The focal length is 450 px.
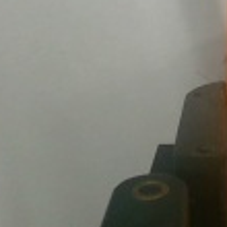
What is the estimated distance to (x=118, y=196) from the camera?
2.90 inches

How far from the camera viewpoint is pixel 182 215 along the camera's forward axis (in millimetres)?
66

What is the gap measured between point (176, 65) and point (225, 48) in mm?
20

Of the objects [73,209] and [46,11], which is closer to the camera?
[73,209]

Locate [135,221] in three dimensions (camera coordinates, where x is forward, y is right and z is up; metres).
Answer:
(0.067, 0.003, -0.016)

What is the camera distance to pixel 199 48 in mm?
169

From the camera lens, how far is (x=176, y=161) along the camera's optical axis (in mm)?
76

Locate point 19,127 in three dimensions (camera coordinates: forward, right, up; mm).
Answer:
(180, -33, -5)

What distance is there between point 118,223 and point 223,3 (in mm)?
127

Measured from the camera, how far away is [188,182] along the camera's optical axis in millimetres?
75

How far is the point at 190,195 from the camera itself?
2.97 inches

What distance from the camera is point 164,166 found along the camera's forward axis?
89mm

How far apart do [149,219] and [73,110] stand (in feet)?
0.369

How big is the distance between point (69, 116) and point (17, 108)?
0.020m

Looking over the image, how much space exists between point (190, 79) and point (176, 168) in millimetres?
94

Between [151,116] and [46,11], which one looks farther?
[46,11]

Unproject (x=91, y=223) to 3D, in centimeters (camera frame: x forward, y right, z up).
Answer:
(16.3, -0.7, -3.8)

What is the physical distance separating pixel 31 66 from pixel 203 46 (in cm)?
6.5

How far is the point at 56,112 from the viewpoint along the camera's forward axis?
0.582 ft

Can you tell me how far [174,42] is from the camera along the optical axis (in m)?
0.172
